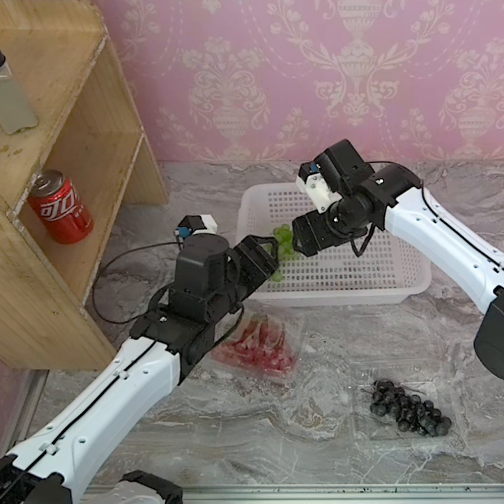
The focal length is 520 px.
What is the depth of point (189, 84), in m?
1.096
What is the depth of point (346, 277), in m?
1.027
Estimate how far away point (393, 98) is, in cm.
111.3
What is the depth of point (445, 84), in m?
1.086
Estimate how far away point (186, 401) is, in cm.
88.3
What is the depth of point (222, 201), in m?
1.169
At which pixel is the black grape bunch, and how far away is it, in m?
(411, 413), 0.833 m
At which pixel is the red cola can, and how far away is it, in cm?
(65, 218), 77.2 cm
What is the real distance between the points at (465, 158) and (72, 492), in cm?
106.5
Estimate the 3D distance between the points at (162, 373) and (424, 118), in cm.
82.2
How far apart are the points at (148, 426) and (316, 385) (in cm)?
28.4
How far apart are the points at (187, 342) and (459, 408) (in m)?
0.512
